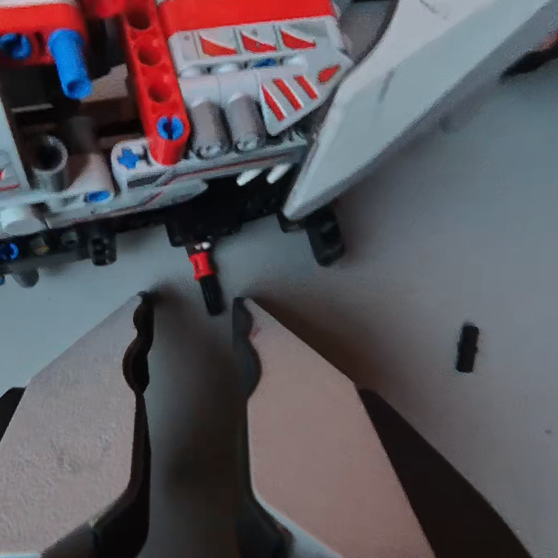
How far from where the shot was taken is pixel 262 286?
0.533ft

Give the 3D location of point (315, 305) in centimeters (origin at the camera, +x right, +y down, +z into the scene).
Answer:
(1.1, 1.1, 16.6)

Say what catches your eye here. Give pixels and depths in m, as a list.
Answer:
- short black pin (467,346): 0.173 m
- red bush (203,276): 0.149 m

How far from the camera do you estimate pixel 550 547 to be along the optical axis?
16.4 centimetres

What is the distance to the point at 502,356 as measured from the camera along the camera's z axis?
7.07 inches

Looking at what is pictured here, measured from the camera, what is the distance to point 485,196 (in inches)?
7.76

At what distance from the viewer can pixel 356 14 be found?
206 mm

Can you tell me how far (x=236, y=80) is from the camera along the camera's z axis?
0.097 metres

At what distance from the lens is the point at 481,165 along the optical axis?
0.658 feet

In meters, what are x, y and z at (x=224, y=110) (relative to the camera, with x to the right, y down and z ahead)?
(-0.013, -0.033, 0.097)

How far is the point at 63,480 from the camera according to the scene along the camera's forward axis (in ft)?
0.212
